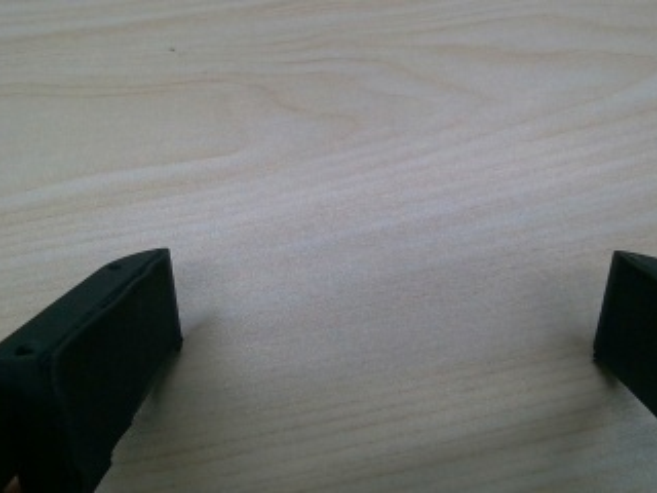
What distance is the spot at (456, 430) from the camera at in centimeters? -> roughly 11.6 centimetres
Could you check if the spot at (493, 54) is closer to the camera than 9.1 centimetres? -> nope
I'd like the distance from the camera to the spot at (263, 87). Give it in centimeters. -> roughly 16.5 centimetres
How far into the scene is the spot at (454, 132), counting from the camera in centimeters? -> roughly 15.4 centimetres
